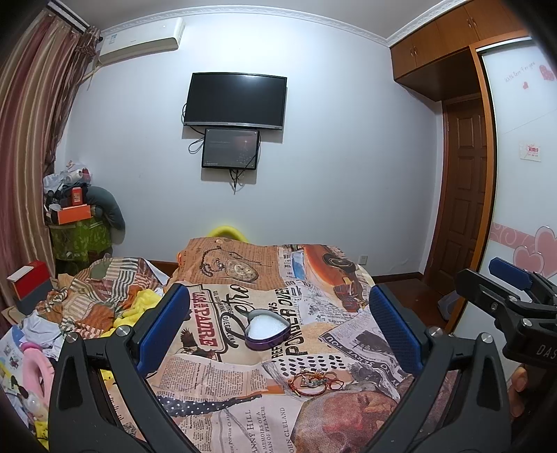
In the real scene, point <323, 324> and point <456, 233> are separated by 196.3 centimetres, point to point.
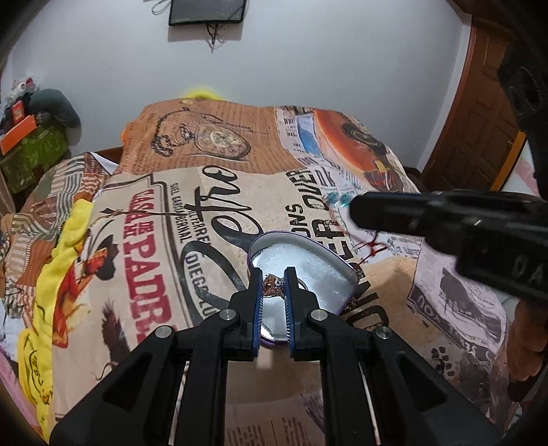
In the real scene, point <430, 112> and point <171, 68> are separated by 211.9 centimetres, point to point.
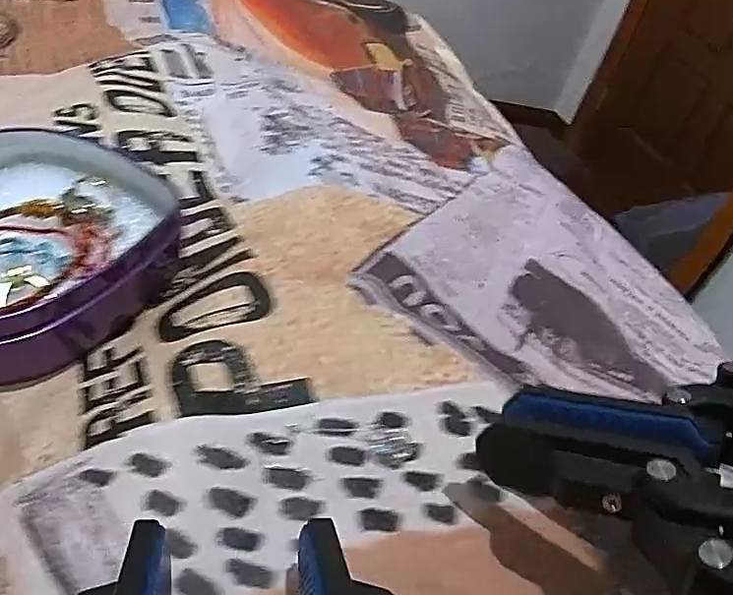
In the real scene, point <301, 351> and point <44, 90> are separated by 24.6 centimetres, point to point.
